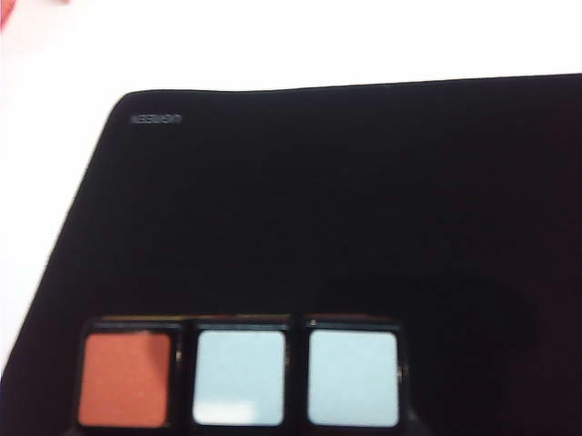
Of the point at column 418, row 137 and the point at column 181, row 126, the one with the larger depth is the point at column 181, row 126.
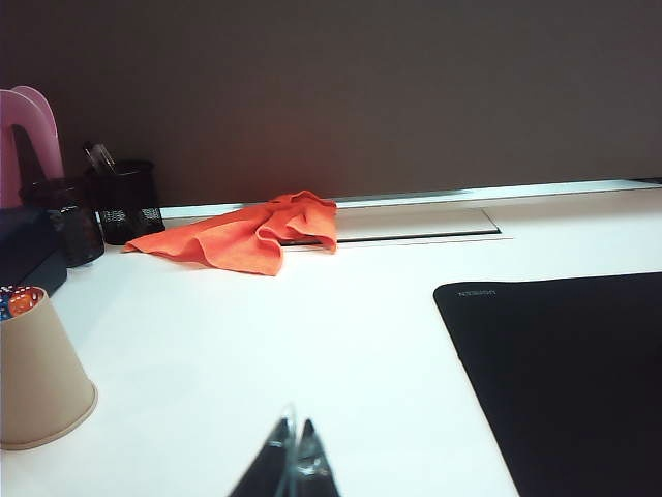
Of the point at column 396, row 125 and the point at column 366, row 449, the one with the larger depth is the point at column 396, row 125.
